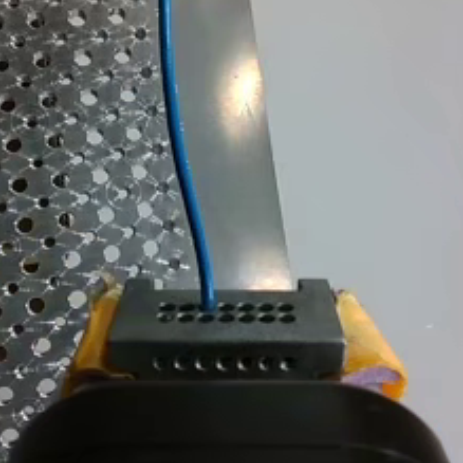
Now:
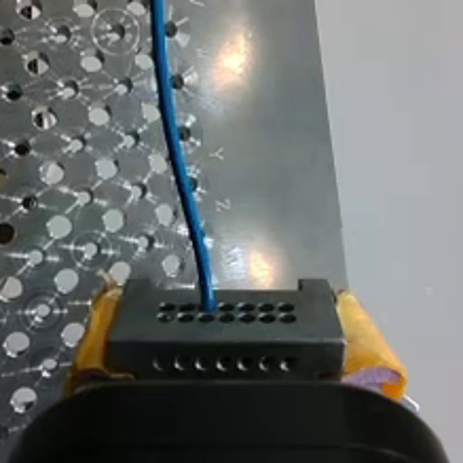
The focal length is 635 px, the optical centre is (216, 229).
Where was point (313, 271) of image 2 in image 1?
hidden
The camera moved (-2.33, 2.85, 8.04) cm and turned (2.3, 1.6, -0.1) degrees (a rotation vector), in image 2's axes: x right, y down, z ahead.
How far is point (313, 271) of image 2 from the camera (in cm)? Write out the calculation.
Same point in image 1: hidden, so can't triangulate
Estimated depth ≈ 25.7 cm
